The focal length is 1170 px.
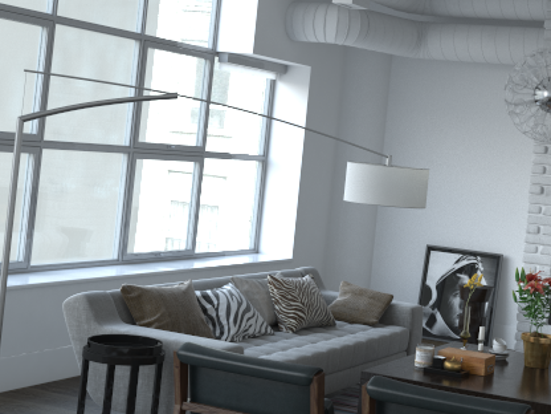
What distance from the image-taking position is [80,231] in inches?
1025

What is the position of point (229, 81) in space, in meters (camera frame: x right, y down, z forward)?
(-1.63, -4.51, 42.54)

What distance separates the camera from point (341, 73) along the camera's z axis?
1007cm

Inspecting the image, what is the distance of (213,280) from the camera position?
7.16m

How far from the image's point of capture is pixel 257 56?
900 centimetres

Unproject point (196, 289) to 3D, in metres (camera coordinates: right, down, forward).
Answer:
(-0.45, 0.47, 6.93)

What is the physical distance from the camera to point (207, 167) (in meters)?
42.6

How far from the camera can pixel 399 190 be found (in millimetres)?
5897

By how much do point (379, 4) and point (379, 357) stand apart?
3.67 m

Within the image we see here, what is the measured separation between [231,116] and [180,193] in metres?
3.98

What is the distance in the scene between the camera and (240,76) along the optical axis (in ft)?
139

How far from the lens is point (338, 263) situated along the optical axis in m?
10.2

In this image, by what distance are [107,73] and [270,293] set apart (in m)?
20.2

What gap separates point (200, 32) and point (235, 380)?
3713cm

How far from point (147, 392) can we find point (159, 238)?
35.9 meters

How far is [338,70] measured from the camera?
10021 mm

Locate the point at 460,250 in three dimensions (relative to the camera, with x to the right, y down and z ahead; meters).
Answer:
(1.55, 0.37, 9.83)

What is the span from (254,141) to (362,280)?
3358 centimetres
